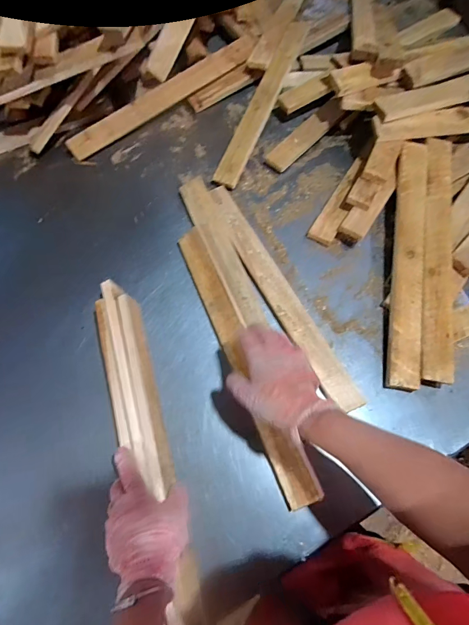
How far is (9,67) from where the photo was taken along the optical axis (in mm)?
633

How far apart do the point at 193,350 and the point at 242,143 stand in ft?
1.570

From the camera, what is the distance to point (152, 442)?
0.510 meters

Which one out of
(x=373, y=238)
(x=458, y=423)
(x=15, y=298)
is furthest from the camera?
(x=373, y=238)

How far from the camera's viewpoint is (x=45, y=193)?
0.752m

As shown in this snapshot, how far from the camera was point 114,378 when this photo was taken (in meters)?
0.549

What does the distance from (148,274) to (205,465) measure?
1.163 ft

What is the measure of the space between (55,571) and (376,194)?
82.1 centimetres

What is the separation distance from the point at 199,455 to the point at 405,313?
42.6cm

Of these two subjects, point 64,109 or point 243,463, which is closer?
point 243,463

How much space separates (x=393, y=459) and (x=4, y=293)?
2.204 feet

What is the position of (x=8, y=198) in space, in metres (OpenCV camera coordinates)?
(-0.480, -0.243, 0.756)

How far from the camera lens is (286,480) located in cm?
52.4

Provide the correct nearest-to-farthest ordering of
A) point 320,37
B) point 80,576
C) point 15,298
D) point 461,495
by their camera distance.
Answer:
1. point 461,495
2. point 80,576
3. point 15,298
4. point 320,37

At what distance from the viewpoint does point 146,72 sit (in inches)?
31.81

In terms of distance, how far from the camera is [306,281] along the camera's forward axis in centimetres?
67.5

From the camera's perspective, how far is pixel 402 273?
2.105ft

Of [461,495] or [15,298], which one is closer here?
[461,495]

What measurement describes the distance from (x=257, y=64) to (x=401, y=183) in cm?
46.3

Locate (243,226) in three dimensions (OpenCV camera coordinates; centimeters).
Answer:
(1.9, -17.1, 71.1)

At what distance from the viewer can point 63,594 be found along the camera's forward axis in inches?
19.09

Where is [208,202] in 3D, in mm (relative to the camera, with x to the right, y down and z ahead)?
(-52, -225, 724)
